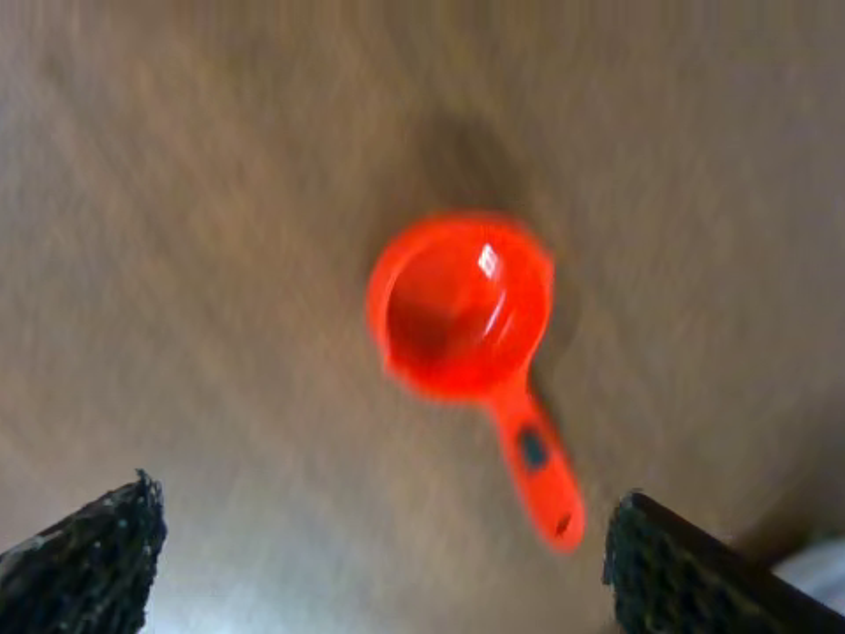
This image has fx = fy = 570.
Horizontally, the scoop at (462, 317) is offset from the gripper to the right.
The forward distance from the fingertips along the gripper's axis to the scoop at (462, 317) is 0.112 metres.
